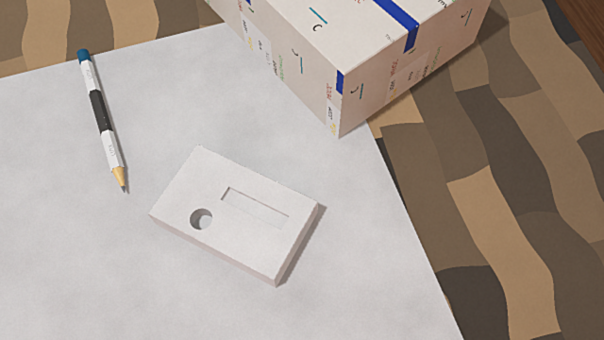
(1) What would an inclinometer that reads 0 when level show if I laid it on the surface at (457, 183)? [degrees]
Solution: 0
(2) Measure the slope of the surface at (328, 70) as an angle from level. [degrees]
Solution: 90
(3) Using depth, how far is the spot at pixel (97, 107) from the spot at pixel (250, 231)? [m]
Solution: 0.148
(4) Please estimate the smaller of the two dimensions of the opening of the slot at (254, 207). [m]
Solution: 0.010
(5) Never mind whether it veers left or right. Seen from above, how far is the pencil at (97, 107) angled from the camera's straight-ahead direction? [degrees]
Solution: 22
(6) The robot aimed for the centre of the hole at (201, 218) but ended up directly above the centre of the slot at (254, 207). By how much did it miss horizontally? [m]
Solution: 0.033
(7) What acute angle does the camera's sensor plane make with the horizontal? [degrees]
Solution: 27
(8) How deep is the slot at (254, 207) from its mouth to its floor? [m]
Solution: 0.003
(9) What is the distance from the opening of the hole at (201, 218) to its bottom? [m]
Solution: 0.011
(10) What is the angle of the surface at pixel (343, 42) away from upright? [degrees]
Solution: 90
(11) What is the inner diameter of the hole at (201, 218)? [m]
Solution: 0.014
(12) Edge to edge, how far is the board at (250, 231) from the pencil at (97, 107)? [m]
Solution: 0.028
